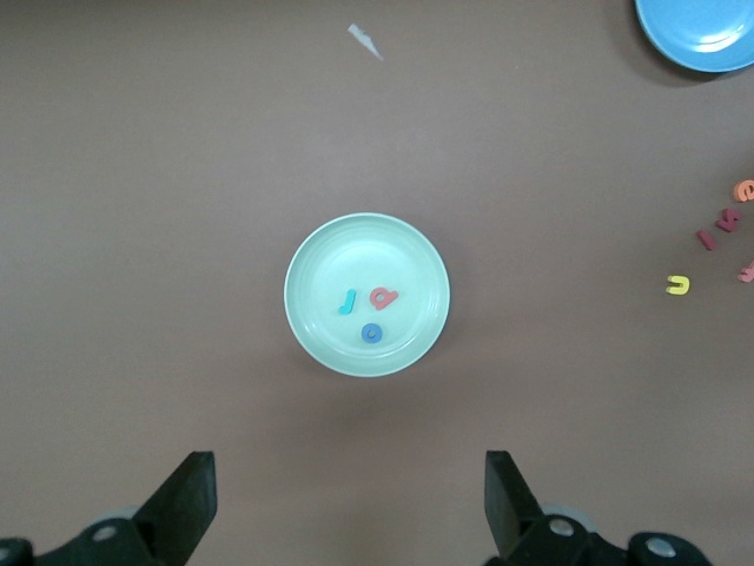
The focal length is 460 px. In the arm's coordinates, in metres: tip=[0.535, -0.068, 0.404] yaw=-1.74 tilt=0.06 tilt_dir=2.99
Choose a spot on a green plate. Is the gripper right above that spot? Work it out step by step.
Green plate: at (362, 330)
Spot straight below the gripper: (372, 291)
Gap right in the picture ≈ -0.014 m
Gap up in the picture ≈ -0.049 m
Picture right, in the arm's axes = (cos(yaw), sin(yaw)) = (cos(-1.74), sin(-1.74)) = (-0.168, -0.986)
Picture up, in the arm's axes = (-sin(yaw), cos(yaw)) = (0.986, -0.168)
Move = gap right * picture right + gap up * picture up = -0.014 * (-0.168, -0.986) + (-0.049) * (0.986, -0.168) = (-0.046, 0.022) m
Target = tip + move = (0.535, -0.068) + (-0.046, 0.022) = (0.489, -0.046) m
Length of the move = sqrt((-0.046)^2 + 0.022^2) = 0.051 m
Lined up (within 0.02 m)? 0.051 >= 0.02, so no
